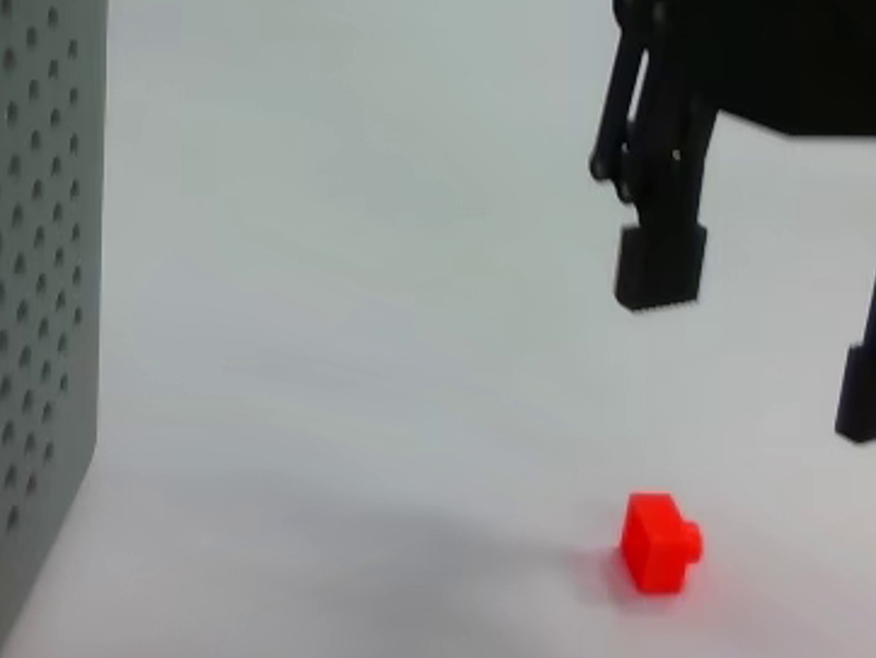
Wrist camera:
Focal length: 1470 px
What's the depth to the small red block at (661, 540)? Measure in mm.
319 mm
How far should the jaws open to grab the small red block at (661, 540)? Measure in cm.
1.8 cm
